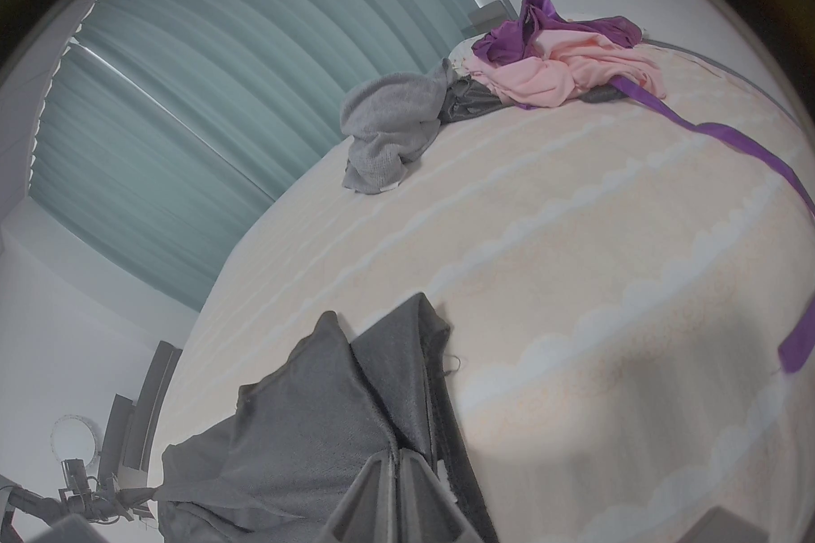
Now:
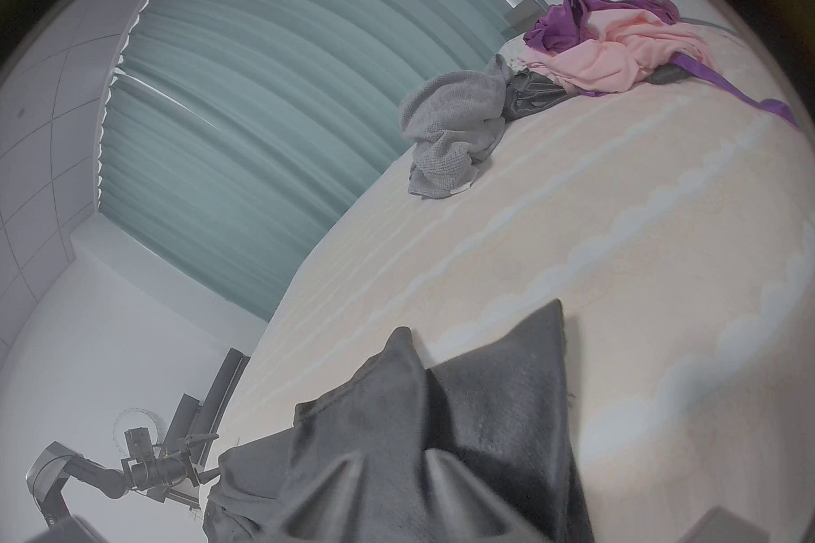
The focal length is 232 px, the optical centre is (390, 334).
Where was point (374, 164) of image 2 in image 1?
[316, 148]
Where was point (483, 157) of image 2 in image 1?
[413, 158]
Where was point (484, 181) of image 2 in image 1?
[409, 183]
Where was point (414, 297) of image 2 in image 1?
[341, 287]
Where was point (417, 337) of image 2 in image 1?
[342, 319]
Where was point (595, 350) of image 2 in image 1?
[474, 330]
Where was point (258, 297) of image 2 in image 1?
[187, 284]
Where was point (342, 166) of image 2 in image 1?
[281, 147]
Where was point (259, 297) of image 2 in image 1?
[188, 283]
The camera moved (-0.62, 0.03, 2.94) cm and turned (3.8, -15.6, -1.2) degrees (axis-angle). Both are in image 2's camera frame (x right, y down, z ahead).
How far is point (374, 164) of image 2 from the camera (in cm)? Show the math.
In image 1: (316, 148)
Lens distortion: too large to triangulate
Estimated depth ≈ 115.5 cm
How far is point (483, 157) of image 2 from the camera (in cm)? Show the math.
In image 1: (413, 158)
Lens distortion: too large to triangulate
Estimated depth ≈ 23.2 cm
